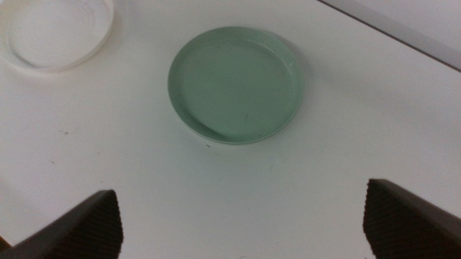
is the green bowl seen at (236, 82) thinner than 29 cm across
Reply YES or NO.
YES
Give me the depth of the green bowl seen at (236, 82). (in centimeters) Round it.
47 cm
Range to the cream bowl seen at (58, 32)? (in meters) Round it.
0.50 m
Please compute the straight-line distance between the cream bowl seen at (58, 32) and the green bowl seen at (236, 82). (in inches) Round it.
11 in
